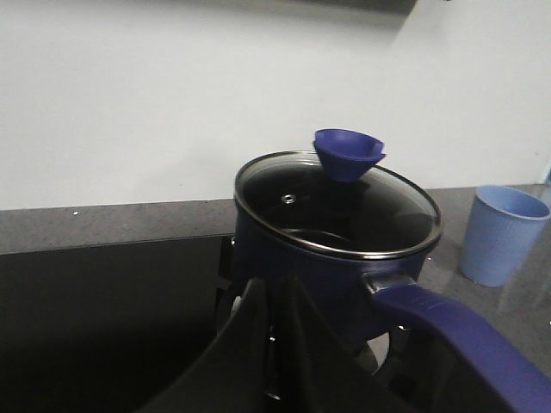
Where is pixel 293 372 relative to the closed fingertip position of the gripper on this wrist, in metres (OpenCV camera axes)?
(0.004, 0.001, -0.038)

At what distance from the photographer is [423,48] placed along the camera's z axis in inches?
24.13

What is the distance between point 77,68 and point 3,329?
27.4cm

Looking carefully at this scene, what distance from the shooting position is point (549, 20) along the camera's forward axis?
2.162ft

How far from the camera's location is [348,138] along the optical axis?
346 millimetres

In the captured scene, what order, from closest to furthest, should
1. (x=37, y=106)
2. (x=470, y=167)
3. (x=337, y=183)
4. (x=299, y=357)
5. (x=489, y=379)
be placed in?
(x=299, y=357) < (x=489, y=379) < (x=337, y=183) < (x=37, y=106) < (x=470, y=167)

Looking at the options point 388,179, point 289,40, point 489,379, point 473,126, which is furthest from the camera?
point 473,126

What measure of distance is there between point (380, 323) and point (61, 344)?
265 millimetres

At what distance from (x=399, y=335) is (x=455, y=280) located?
0.15 m

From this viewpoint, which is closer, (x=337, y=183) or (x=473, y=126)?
(x=337, y=183)

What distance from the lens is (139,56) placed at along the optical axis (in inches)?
19.22

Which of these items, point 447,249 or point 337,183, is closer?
point 337,183

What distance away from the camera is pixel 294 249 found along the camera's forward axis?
10.91 inches

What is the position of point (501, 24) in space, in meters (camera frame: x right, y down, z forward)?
(0.335, -0.245, 0.636)

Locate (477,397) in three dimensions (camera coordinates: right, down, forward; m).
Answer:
(0.090, 0.093, 0.191)

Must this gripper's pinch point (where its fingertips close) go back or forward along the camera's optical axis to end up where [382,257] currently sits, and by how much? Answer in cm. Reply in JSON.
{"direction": "forward", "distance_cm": 15.3}

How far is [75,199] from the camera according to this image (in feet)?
1.79

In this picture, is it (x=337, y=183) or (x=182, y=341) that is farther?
(x=182, y=341)

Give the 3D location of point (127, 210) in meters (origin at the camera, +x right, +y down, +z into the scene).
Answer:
(-0.194, 0.027, 0.557)

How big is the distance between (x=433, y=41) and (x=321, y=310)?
0.48m

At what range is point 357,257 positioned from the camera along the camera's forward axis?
267 mm

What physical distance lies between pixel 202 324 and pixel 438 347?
240mm

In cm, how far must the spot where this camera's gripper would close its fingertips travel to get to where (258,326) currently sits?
3.1

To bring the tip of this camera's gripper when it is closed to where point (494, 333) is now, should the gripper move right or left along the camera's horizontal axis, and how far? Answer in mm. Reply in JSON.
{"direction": "right", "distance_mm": 106}

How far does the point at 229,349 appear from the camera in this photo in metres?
0.08

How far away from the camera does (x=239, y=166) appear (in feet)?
1.97

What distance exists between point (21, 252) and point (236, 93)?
1.005ft
